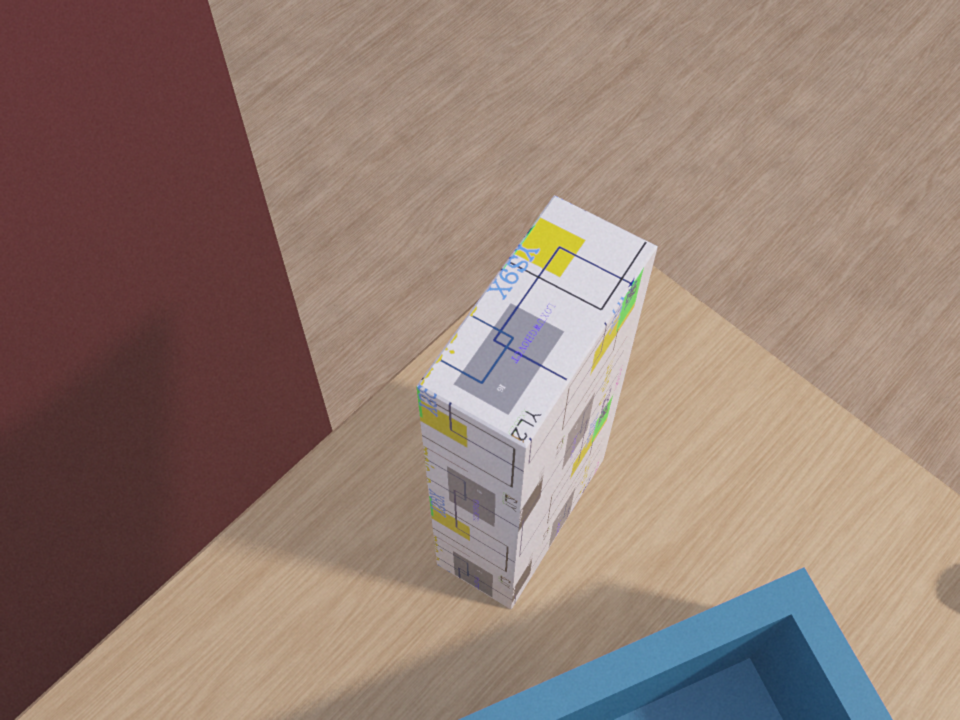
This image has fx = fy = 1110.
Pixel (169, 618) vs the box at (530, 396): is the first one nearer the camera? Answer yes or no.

no

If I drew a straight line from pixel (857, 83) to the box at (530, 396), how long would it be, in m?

1.628 m

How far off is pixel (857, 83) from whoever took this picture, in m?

1.780 m

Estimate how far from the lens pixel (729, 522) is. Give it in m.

0.506 m

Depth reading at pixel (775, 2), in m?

1.863 m

